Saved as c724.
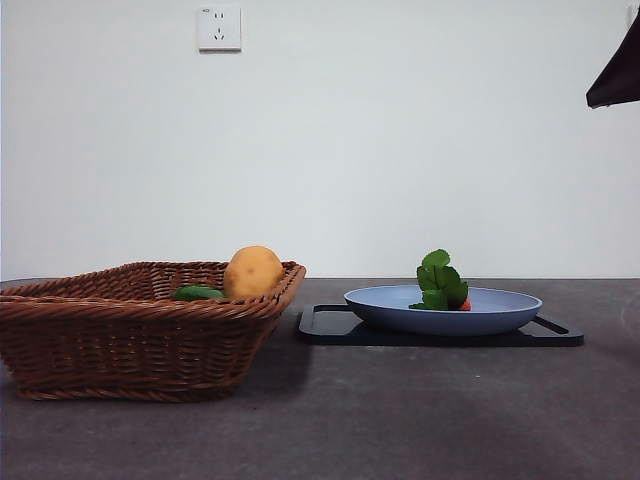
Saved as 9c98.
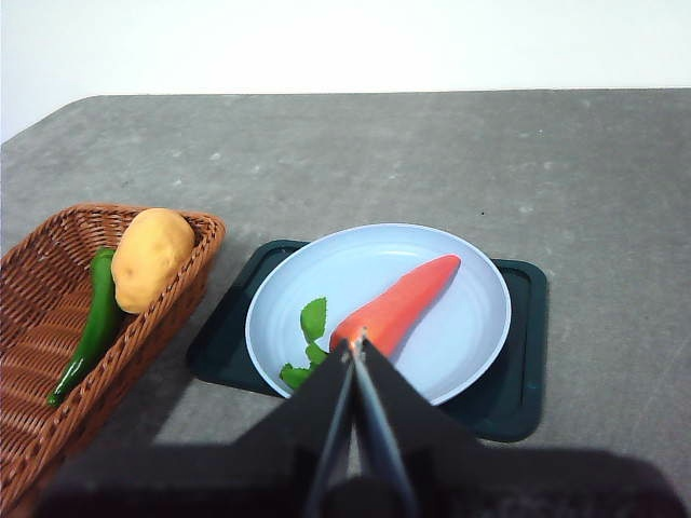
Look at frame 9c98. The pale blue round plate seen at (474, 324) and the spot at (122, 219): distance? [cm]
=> 33.9 cm
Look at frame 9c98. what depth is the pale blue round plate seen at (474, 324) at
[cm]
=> 36.7 cm
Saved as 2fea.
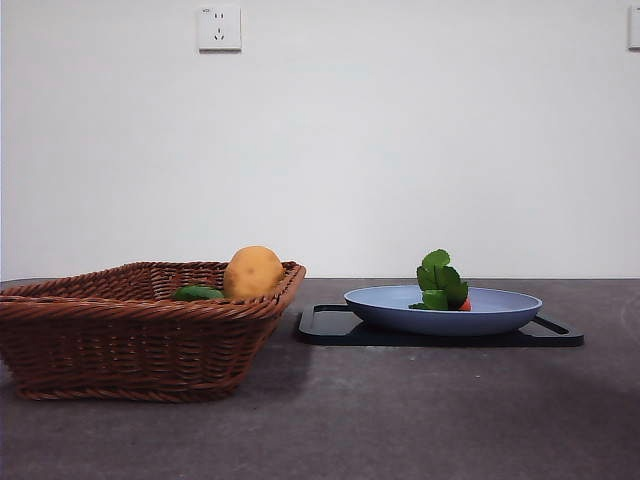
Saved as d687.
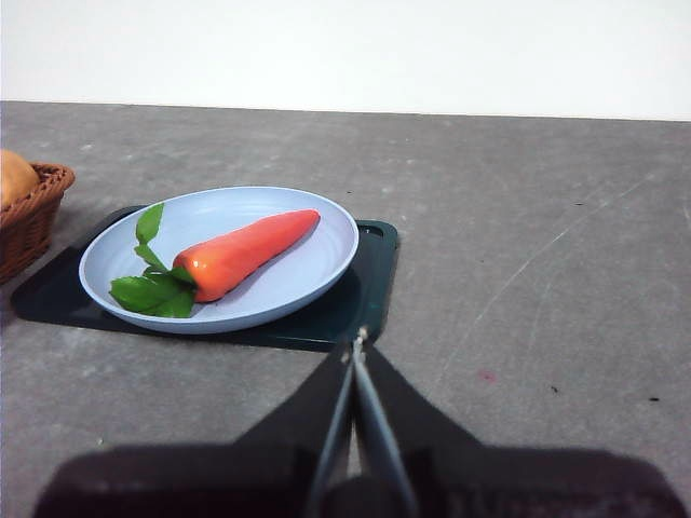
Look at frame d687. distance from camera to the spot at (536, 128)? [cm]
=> 67.3 cm
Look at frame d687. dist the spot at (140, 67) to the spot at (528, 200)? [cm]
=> 65.2 cm
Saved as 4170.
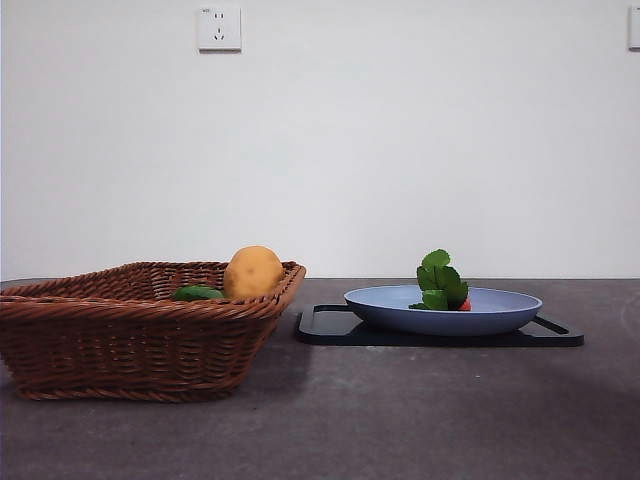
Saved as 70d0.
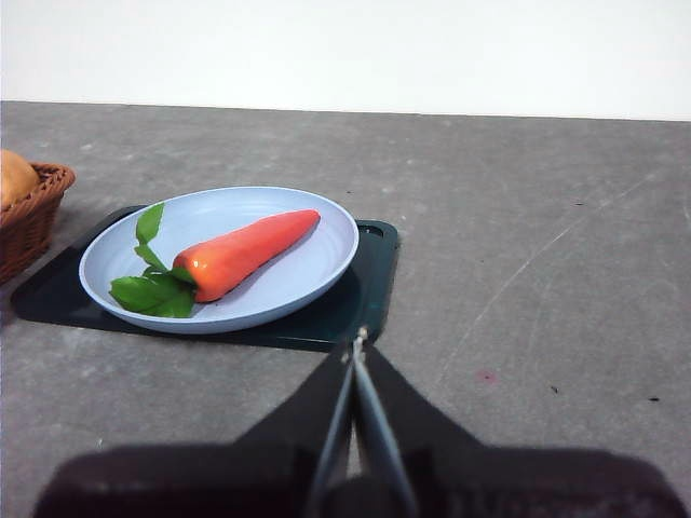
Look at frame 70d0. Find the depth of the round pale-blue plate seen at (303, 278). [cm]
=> 35.9 cm
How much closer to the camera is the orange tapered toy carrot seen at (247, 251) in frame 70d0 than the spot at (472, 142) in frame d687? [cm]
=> 28.2 cm
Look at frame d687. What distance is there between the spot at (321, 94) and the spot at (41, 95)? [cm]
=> 50.0 cm
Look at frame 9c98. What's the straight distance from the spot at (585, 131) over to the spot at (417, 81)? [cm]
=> 26.0 cm
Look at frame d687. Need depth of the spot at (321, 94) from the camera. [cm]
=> 76.3 cm
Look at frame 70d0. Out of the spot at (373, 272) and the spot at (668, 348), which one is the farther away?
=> The spot at (373, 272)
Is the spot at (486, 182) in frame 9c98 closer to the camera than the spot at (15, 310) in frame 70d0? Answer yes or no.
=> No
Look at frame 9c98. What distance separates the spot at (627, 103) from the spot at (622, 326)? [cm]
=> 38.1 cm
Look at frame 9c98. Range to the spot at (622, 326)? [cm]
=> 36.0 cm
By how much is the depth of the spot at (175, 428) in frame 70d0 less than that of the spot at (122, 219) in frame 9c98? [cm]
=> 20.7 cm
